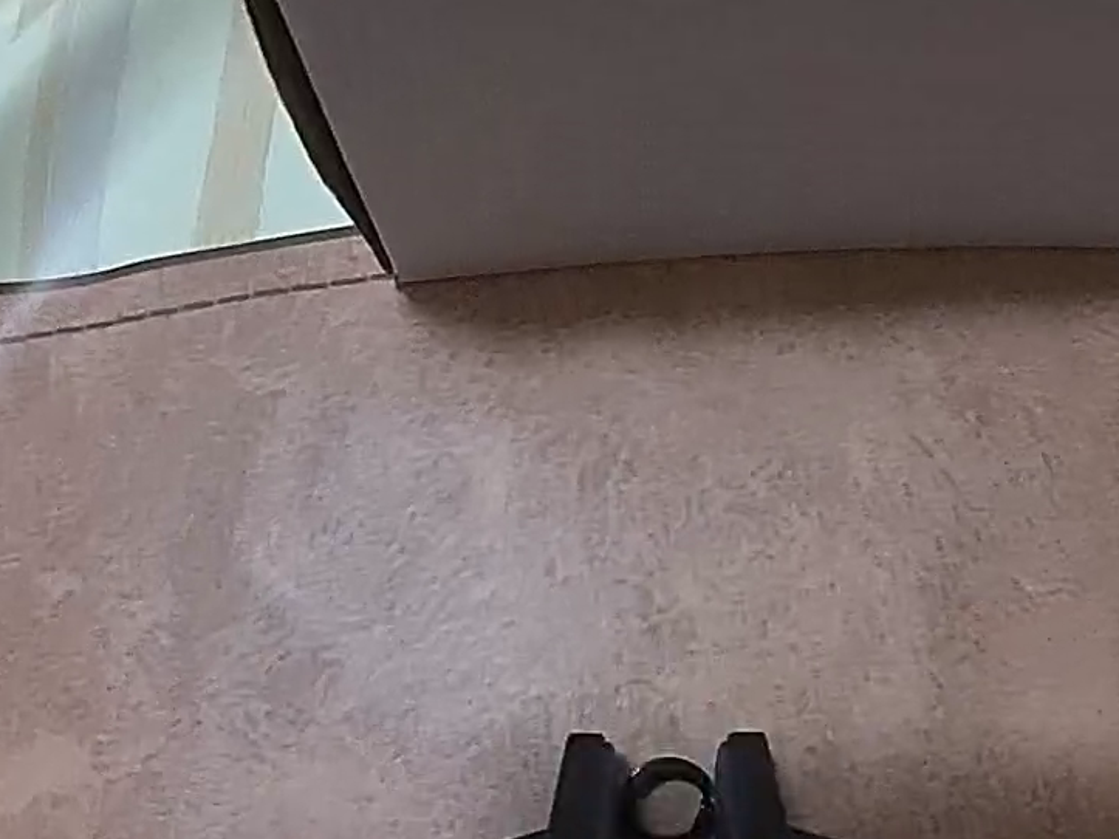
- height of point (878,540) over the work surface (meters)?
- 0.000 meters.
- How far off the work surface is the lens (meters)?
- 0.136 meters.
